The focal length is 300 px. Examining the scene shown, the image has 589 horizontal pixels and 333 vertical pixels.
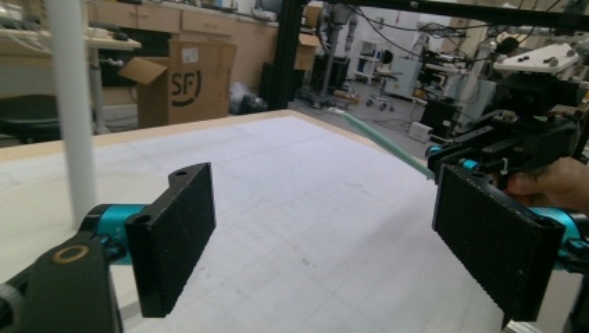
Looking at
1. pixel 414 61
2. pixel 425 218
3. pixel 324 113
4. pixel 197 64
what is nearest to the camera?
pixel 425 218

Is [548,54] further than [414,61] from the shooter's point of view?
No

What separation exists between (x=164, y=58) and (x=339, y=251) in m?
1.795

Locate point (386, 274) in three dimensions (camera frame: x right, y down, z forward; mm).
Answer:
(90, 106, 290)

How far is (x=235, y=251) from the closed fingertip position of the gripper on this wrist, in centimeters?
19.8

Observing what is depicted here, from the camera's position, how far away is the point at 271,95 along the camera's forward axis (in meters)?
1.544

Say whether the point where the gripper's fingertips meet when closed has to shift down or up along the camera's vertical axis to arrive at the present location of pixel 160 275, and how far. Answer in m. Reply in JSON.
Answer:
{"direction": "down", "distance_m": 0.019}

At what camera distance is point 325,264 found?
0.289m

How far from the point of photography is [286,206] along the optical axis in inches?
14.56

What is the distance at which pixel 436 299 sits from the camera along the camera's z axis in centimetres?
27.2

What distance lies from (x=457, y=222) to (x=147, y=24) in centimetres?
279.1

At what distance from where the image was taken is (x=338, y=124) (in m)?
2.946

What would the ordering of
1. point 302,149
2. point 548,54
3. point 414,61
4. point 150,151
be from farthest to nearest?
1. point 414,61
2. point 302,149
3. point 150,151
4. point 548,54

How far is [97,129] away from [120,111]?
0.625 m

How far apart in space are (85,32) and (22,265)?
1563mm

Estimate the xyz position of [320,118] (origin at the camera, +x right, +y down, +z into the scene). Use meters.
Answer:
(0.267, -0.468, 3.034)

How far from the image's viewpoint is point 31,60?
1.512 metres

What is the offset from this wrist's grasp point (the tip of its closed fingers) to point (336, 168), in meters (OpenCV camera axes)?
(0.061, -0.001, 0.386)

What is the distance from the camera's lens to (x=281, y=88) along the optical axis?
59.07 inches

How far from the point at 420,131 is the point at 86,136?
9.999 feet

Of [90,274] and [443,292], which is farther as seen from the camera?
[443,292]

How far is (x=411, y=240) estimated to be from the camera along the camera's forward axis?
35.0 centimetres

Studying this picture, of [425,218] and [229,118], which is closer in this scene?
[425,218]

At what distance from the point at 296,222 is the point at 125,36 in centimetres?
153.0

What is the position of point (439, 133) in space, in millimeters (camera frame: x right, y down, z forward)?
(1425, -305, 2927)

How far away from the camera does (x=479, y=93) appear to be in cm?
290.1

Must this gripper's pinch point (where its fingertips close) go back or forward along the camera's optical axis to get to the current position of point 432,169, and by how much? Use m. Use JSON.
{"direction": "forward", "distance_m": 0.158}
